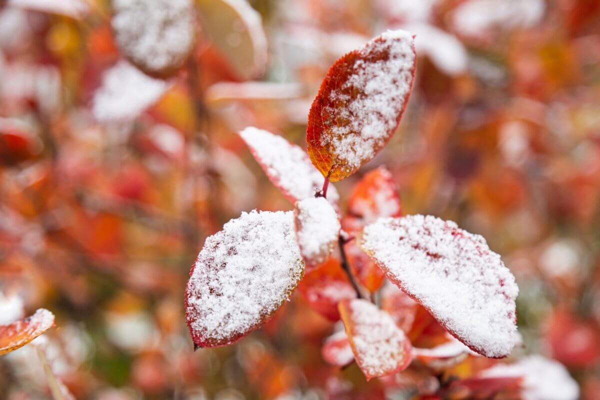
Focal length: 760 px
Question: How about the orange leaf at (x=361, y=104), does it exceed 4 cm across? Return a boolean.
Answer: false

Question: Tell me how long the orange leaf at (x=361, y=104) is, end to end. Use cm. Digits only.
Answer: 4.1

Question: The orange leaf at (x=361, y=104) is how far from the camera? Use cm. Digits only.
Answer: 19.0

